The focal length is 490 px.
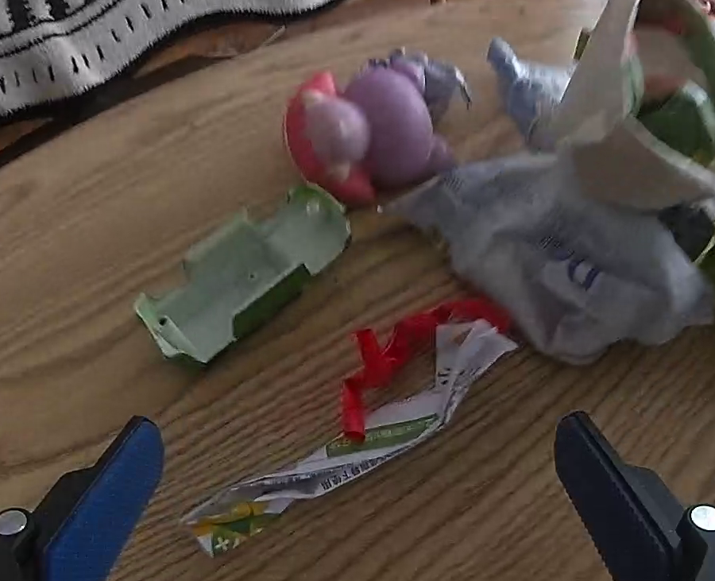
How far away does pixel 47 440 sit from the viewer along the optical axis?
14.8cm

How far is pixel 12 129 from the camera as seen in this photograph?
0.59 metres

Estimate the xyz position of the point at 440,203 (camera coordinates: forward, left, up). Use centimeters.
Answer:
(17.9, -3.1, 3.2)

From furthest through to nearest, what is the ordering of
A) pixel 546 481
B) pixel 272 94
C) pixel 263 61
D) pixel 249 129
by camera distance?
1. pixel 263 61
2. pixel 272 94
3. pixel 249 129
4. pixel 546 481

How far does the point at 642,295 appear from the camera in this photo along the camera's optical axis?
132 millimetres

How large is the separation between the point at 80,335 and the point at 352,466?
12.4 centimetres

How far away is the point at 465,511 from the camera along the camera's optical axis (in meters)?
0.13

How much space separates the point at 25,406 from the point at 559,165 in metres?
0.22

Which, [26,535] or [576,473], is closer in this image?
[26,535]

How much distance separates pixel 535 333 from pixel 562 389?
0.02m

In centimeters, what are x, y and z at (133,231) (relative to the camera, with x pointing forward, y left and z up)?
(21.2, 10.6, 2.8)

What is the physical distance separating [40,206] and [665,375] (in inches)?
12.40

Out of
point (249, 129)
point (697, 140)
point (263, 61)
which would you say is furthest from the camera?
point (263, 61)

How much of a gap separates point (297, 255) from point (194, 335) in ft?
0.15

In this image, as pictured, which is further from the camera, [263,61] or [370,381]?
[263,61]

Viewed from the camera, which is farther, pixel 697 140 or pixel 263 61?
pixel 263 61

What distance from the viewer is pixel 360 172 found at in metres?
0.20

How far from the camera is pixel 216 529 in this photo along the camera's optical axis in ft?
0.41

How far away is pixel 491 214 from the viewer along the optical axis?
0.546ft

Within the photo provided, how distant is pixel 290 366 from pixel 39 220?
0.17 metres

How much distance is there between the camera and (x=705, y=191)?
0.10 meters

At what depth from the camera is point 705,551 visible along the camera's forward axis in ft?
0.18

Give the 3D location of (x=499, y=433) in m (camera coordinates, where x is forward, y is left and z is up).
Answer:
(0.149, -0.046, -0.046)
